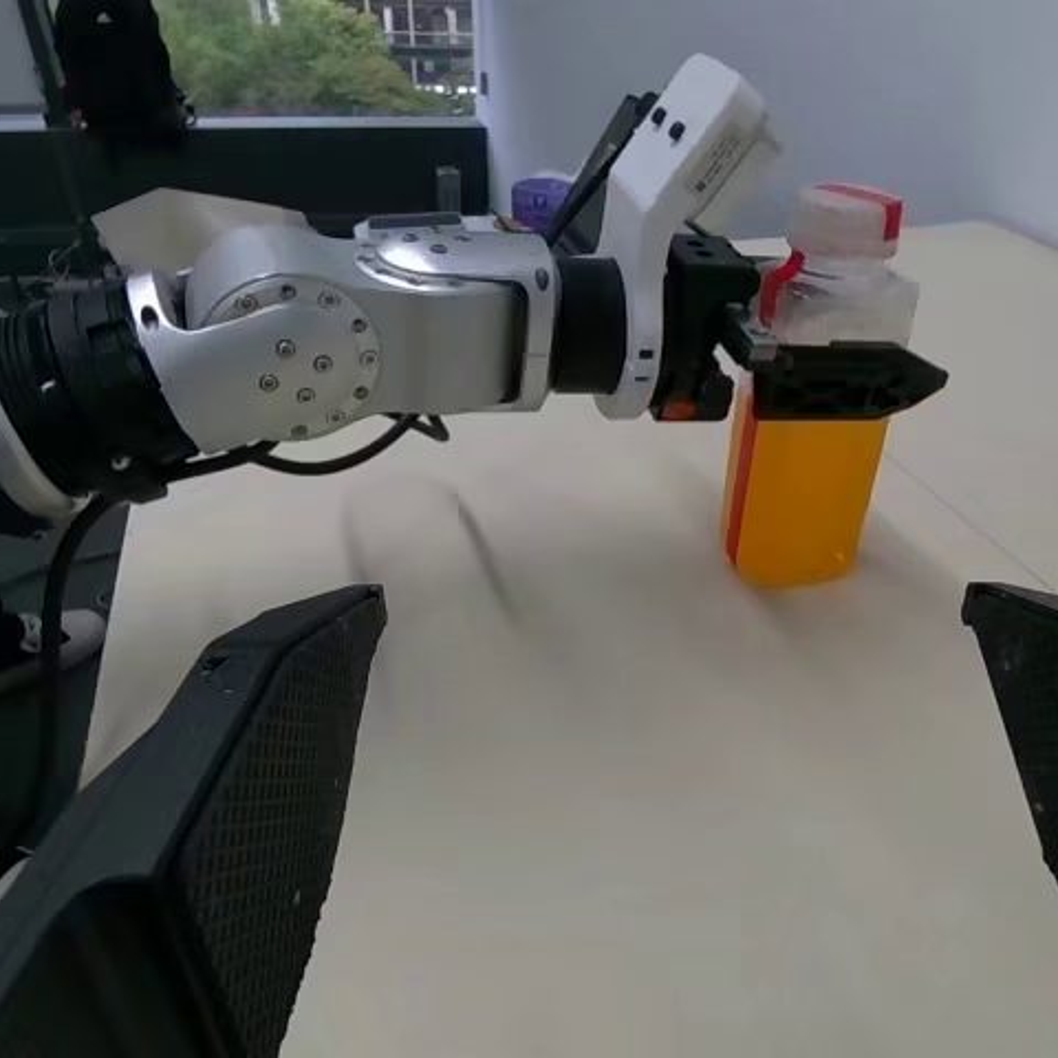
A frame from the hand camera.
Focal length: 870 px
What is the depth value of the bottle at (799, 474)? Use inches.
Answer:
13.4
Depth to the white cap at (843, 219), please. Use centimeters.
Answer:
28.8
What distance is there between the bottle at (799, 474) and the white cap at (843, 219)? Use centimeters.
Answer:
9.7
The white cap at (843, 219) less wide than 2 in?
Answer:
Yes
